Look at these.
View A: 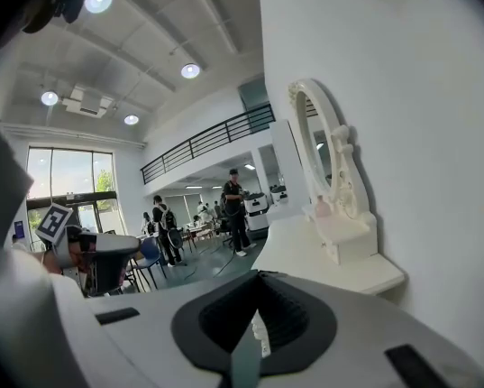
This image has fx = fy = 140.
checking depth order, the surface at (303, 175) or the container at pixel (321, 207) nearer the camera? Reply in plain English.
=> For the surface at (303, 175) versus the container at pixel (321, 207), closer to the camera is the container at pixel (321, 207).
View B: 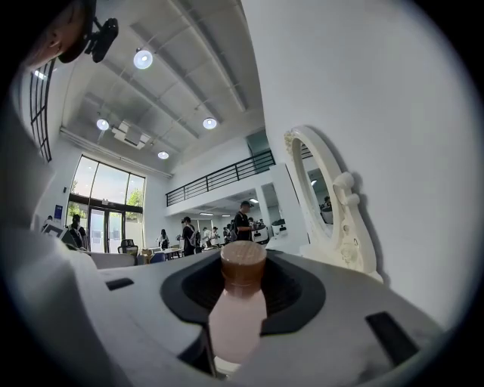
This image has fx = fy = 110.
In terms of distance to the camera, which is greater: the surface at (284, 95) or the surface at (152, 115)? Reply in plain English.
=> Out of the surface at (284, 95) and the surface at (152, 115), the one further from the camera is the surface at (152, 115).
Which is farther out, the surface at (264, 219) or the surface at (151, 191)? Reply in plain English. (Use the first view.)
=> From the camera's viewpoint, the farther of the surface at (264, 219) and the surface at (151, 191) is the surface at (151, 191).
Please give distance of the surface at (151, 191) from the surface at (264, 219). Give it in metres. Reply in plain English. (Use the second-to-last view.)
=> Going straight from the surface at (151, 191) to the surface at (264, 219) covers 5.2 m.
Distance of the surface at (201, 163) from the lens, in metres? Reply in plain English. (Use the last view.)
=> Measured from the camera, the surface at (201, 163) is 5.3 m away.
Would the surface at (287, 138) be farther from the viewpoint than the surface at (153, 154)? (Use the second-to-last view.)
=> No
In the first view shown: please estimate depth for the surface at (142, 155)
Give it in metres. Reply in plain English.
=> Relative to the camera, the surface at (142, 155) sits at a depth of 5.8 m.
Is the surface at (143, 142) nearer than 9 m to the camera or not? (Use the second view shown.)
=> Yes
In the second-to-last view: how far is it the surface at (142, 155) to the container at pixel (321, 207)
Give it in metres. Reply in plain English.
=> The surface at (142, 155) and the container at pixel (321, 207) are 7.6 m apart.
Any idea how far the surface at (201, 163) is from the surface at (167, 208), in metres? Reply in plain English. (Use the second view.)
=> From the surface at (201, 163) to the surface at (167, 208) it is 3.2 m.
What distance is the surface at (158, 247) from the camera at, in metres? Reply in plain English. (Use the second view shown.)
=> The surface at (158, 247) lies at roughly 4.4 m from the camera.
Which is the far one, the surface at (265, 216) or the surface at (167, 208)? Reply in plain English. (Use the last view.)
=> Of the two, the surface at (265, 216) and the surface at (167, 208), the farther is the surface at (167, 208).
